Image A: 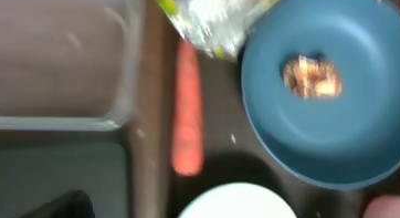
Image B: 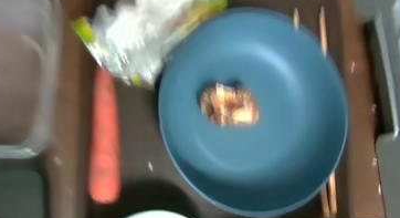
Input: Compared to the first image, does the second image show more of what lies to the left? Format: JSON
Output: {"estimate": "no"}
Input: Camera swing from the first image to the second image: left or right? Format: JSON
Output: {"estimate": "right"}
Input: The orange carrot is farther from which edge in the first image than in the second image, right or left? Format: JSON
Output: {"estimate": "left"}
